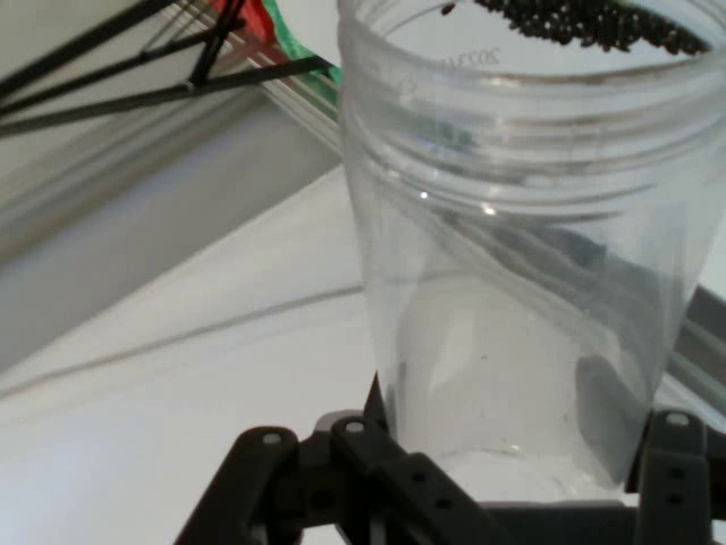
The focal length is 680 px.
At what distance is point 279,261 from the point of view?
0.850 m

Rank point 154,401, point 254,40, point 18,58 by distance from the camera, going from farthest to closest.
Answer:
point 18,58, point 254,40, point 154,401

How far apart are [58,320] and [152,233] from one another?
0.574 ft

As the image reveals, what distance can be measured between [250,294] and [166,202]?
0.939 feet

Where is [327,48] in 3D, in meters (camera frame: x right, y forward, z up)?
(-0.037, 0.707, 0.230)

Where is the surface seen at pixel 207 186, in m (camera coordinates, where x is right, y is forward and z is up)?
(-0.233, 1.027, 0.127)

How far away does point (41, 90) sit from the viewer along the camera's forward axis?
0.856m

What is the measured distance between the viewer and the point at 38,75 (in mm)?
789

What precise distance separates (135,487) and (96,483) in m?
0.046

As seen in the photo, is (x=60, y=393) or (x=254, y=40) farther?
(x=254, y=40)

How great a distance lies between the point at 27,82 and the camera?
788 mm

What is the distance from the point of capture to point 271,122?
1.086 m

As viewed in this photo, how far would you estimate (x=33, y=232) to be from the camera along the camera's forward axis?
98.7cm

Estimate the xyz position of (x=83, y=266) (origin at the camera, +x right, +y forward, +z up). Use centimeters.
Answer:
(-39.0, 96.3, 0.8)

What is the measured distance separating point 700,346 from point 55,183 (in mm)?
888

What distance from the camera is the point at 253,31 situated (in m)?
1.059

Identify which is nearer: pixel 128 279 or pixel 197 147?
pixel 128 279

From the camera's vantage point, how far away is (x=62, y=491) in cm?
71.4

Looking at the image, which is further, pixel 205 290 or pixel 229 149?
pixel 229 149

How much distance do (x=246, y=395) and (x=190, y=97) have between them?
1.120 feet

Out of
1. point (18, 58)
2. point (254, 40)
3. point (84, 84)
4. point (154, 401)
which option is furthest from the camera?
point (18, 58)

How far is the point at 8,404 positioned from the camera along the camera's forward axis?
80.8 cm

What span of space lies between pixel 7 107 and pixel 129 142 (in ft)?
0.842
